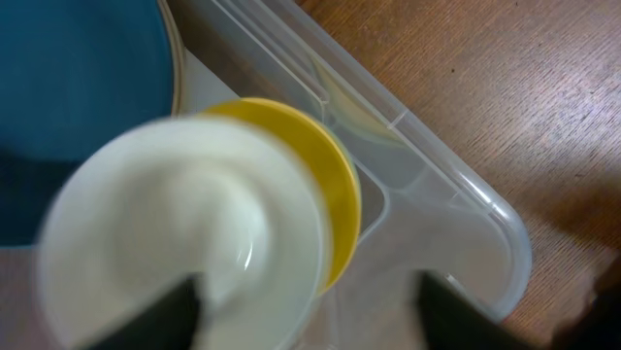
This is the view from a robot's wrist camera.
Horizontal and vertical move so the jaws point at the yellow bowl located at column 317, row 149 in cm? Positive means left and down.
-0.4, -1.1
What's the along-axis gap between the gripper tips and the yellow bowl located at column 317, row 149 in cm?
8.6
